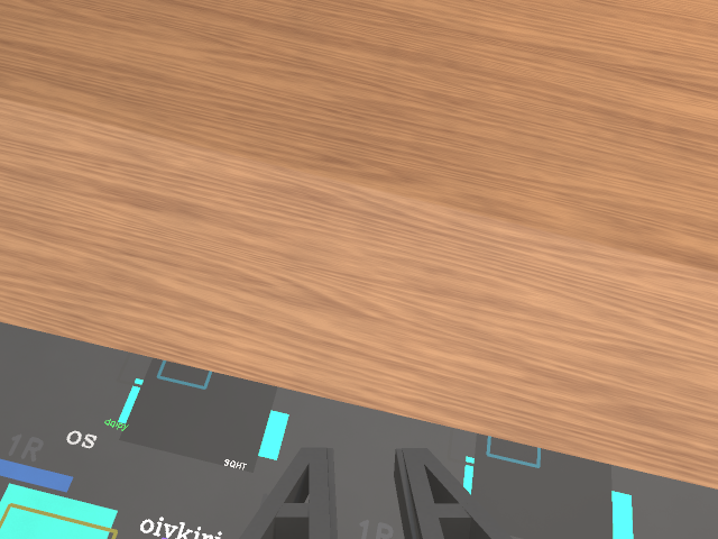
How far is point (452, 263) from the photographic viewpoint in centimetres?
49.7

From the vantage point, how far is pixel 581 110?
608 millimetres

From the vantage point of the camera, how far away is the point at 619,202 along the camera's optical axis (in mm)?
549

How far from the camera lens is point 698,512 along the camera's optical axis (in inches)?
16.17

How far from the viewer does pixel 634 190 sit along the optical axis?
0.558 meters

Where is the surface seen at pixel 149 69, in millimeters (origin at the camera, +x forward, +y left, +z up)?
(583, 178, 170)

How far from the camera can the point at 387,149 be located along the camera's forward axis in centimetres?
55.6

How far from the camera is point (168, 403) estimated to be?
0.412 metres

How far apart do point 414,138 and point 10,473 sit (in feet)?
1.230

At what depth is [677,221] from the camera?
1.782 feet

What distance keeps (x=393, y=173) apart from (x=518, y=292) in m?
0.134

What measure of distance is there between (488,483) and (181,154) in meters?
0.324

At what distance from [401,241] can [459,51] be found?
233 mm

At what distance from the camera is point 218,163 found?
52.9 cm

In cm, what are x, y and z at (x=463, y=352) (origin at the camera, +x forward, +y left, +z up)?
(45.6, -6.8, -5.3)

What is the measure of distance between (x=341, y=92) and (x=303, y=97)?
3.3cm

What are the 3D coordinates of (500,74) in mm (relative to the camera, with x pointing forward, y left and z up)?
(626, -125, 172)
